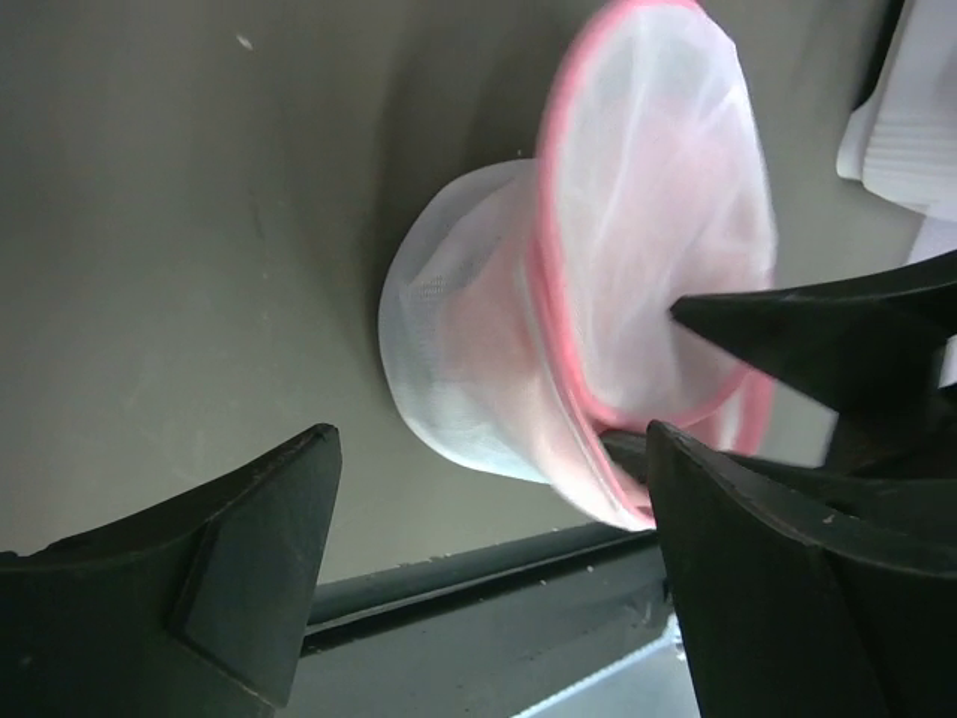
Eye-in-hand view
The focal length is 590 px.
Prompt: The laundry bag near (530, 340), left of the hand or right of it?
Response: right

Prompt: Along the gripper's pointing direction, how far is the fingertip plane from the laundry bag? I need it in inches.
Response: 1.8

